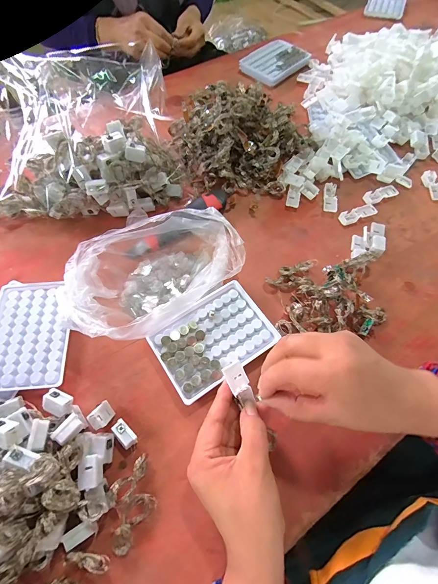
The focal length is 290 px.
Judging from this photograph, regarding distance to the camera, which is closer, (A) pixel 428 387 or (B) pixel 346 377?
(B) pixel 346 377

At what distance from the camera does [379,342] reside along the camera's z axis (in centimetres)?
35.8

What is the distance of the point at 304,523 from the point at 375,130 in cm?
58.5

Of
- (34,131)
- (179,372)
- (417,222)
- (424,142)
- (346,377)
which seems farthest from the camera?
(424,142)

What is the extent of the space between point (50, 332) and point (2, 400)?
0.083 metres

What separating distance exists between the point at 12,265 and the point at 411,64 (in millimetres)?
736

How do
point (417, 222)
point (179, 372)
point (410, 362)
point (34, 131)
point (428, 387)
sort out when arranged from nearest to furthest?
point (428, 387)
point (179, 372)
point (410, 362)
point (34, 131)
point (417, 222)

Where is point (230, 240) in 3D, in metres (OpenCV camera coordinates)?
(0.015, -0.065, 0.366)

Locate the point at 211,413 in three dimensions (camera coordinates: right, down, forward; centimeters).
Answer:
(-0.7, 11.2, 26.6)

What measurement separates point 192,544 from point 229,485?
0.094 meters

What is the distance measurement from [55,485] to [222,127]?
1.550 ft

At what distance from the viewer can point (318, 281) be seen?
38.9 cm

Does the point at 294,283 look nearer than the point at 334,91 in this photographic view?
Yes

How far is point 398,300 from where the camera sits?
38.2 centimetres

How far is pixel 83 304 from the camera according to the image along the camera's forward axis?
307 mm

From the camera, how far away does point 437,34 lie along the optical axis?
2.092 feet

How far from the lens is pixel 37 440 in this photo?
0.860ft

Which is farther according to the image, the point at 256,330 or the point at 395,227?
the point at 395,227

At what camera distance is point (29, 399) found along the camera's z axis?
314mm

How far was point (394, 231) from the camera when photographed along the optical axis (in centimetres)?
43.7

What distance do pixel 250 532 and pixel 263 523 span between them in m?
0.011

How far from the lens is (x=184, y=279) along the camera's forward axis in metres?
0.385

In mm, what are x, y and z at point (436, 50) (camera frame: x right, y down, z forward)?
(394, -436, 524)
